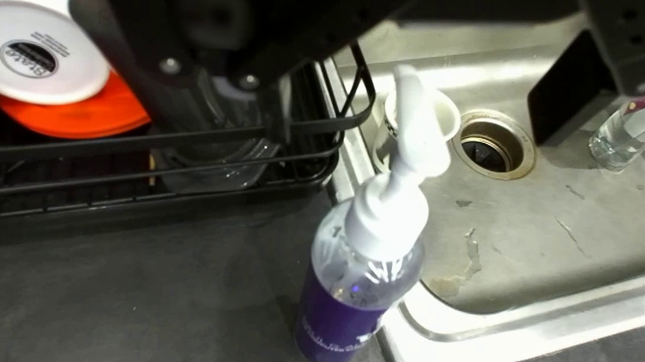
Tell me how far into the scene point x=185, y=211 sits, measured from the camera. Approximately 358 mm.
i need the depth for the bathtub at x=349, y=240 Not in frame.
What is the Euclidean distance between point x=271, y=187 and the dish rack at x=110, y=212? Approximately 128 mm.
